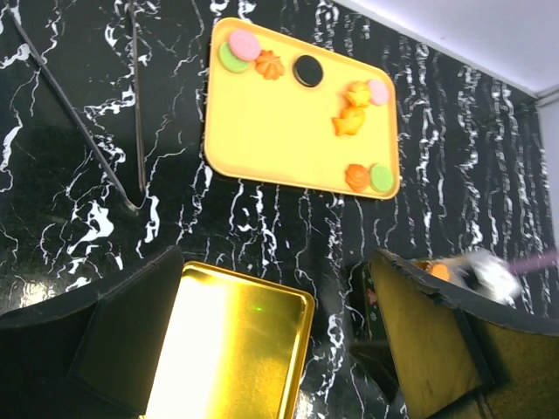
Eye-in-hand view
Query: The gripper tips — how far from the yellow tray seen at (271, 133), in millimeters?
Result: 335 mm
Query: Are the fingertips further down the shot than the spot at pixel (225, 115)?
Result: yes
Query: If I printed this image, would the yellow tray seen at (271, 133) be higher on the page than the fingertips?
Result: yes
